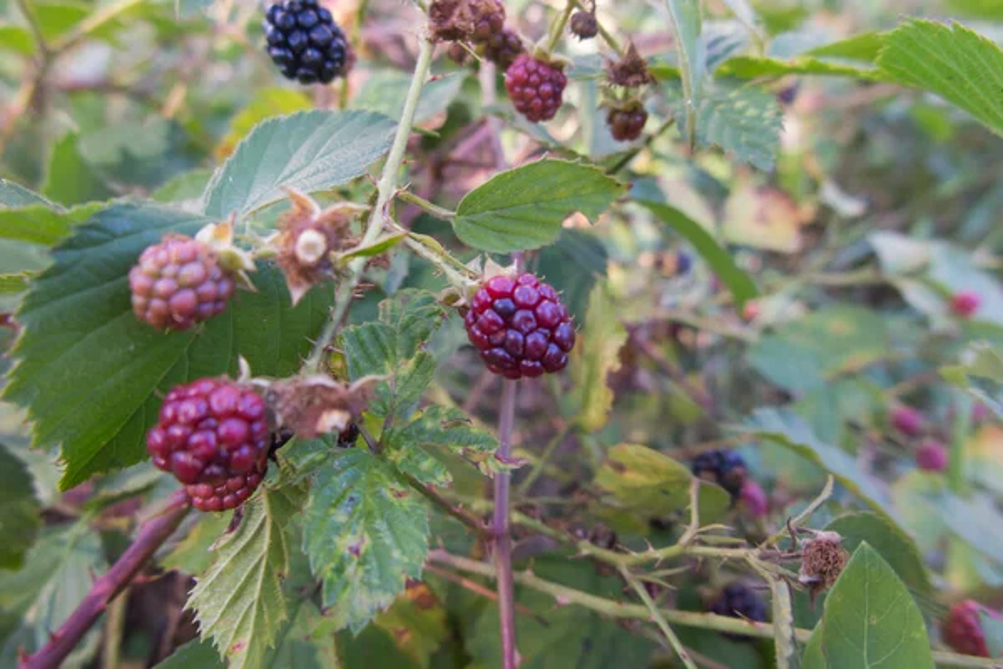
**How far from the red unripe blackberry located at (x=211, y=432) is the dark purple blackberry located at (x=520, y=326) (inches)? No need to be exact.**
2 in

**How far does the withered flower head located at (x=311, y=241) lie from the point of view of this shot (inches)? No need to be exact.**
4 in

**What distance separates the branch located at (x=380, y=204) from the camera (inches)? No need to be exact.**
5 in

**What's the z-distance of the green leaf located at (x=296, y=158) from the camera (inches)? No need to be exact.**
6 in

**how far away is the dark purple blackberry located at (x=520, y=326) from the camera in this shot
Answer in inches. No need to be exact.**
5 in

